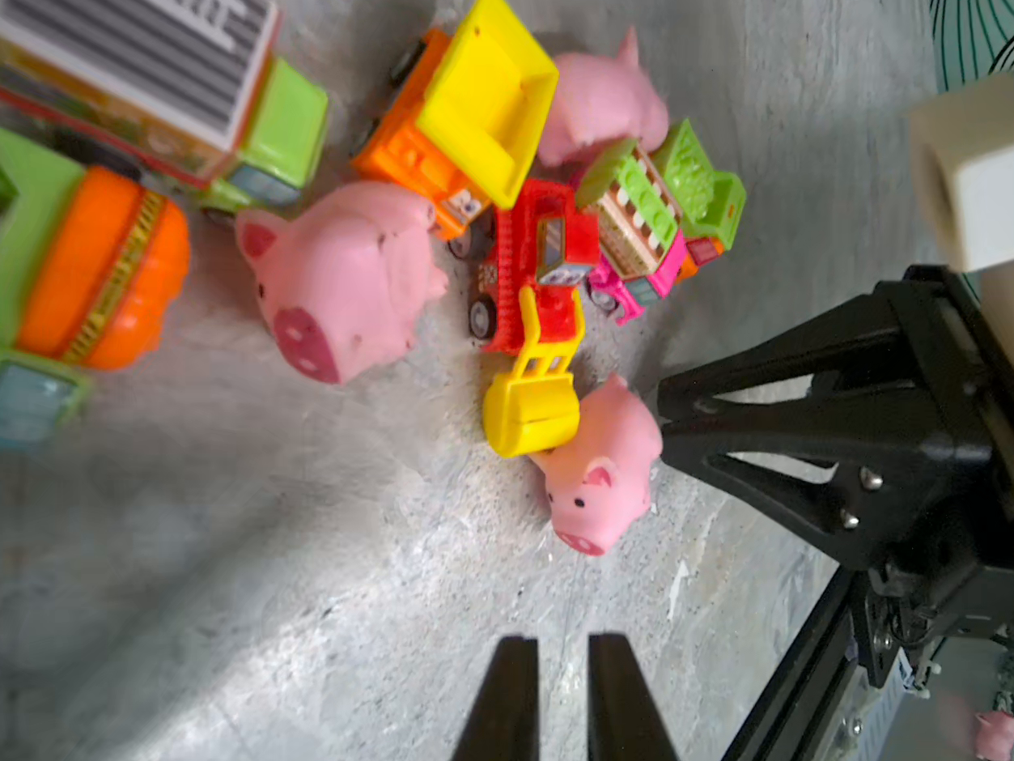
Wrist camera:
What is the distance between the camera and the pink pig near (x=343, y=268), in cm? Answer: 9.7cm
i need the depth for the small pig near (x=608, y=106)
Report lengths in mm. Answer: 154mm
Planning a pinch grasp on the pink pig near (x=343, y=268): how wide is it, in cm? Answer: 3.5cm
